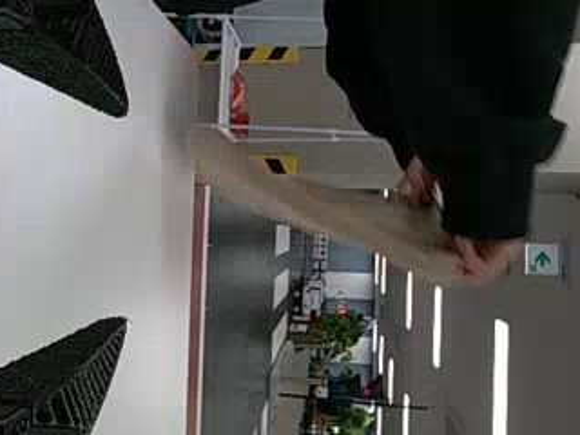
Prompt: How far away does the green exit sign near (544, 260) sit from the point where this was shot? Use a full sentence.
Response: The green exit sign near (544, 260) is at a depth of 284.5 cm.

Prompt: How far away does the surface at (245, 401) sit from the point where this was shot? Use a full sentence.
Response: The surface at (245, 401) is at a depth of 473.7 cm.

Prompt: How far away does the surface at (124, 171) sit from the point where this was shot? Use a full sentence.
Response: The surface at (124, 171) is at a depth of 43.6 cm.

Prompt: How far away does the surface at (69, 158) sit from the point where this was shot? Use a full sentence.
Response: The surface at (69, 158) is at a depth of 34.9 cm.

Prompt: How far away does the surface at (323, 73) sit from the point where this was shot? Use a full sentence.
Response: The surface at (323, 73) is at a depth of 216.5 cm.

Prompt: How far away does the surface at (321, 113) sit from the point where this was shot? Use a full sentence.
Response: The surface at (321, 113) is at a depth of 215.0 cm.

